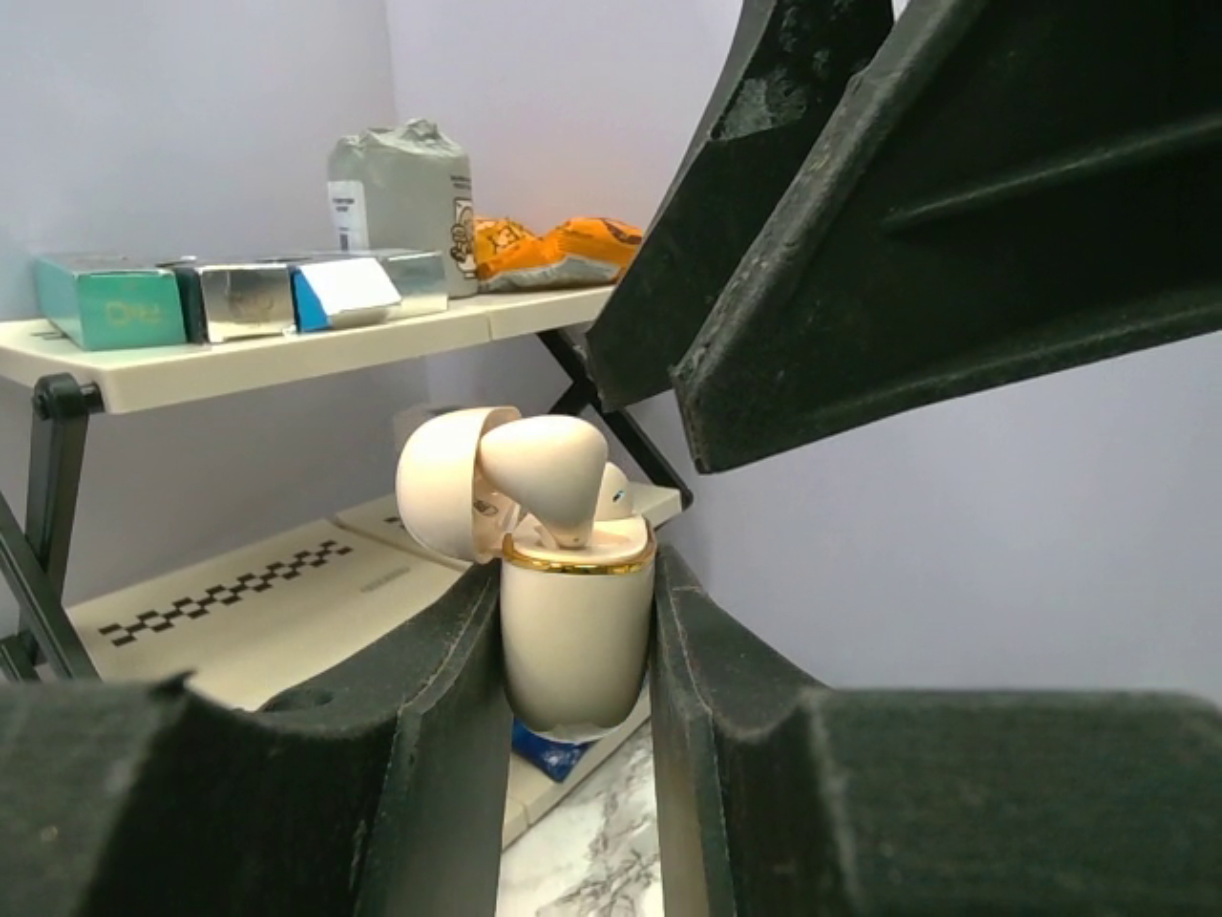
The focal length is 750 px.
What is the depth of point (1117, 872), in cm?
3.0
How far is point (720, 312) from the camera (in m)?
0.098
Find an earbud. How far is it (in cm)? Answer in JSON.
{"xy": [545, 463], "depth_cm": 9.8}
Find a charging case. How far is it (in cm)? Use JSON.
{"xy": [575, 602], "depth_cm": 10.8}
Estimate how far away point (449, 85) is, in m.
0.774
